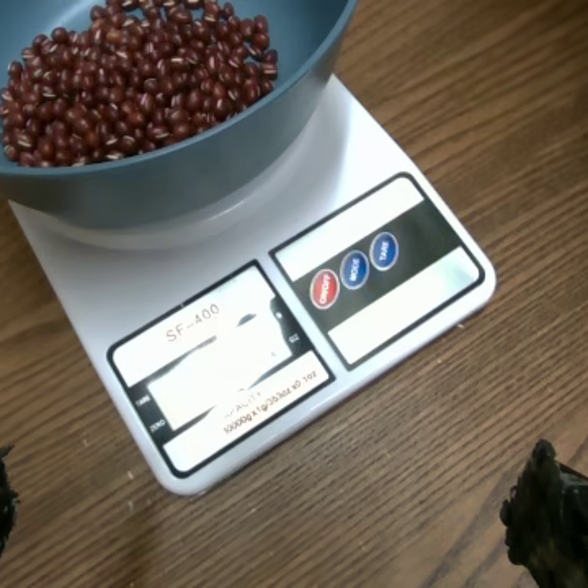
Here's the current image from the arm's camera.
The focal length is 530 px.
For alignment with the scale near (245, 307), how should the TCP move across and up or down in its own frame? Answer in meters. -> In gripper coordinates, pointing the fingers straight at the scale near (245, 307) calls for a shift of 0.009 m to the left and 0.022 m down.
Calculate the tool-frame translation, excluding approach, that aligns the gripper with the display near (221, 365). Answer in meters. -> Move the gripper 0.018 m to the left and 0.038 m down.
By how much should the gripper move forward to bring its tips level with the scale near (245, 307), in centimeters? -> 11.1 cm ahead.
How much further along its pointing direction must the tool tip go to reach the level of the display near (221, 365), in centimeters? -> 9.6 cm along the approach axis.
